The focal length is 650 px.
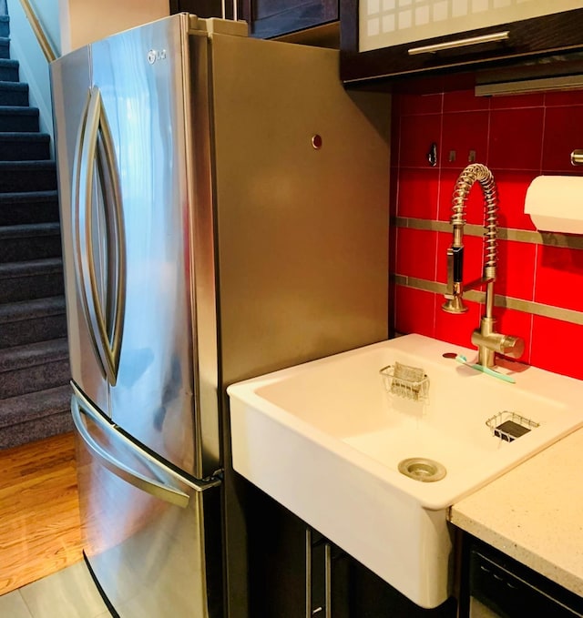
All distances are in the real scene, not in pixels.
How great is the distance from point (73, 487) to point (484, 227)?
1.98 m

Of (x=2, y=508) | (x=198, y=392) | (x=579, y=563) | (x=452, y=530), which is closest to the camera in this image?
(x=579, y=563)

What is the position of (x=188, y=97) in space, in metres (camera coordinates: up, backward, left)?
(0.41, -1.26, 0.20)

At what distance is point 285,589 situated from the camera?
1.47 m

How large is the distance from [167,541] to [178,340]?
545mm

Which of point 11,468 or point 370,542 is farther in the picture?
point 11,468

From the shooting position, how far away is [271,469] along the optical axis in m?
1.30

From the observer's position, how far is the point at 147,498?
64.1 inches

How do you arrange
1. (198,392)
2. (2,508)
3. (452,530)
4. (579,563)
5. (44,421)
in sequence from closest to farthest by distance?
(579,563) → (452,530) → (198,392) → (2,508) → (44,421)

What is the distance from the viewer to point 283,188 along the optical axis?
1426 mm

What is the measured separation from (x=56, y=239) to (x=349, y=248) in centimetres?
247

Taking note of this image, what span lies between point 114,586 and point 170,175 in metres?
1.28

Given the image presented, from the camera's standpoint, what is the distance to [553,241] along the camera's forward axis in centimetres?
140

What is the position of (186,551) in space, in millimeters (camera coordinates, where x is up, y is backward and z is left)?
(-575, -1531, 249)

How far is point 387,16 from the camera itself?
1.28 metres

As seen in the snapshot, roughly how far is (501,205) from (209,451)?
872 millimetres

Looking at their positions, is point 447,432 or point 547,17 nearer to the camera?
point 547,17

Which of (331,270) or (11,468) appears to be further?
(11,468)

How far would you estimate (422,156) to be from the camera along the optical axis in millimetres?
1649

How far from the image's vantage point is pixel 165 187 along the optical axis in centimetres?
134

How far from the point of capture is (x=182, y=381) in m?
1.42

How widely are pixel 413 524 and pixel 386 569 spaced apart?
0.12 m

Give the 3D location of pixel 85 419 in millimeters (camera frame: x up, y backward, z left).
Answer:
(-323, -1894, 605)
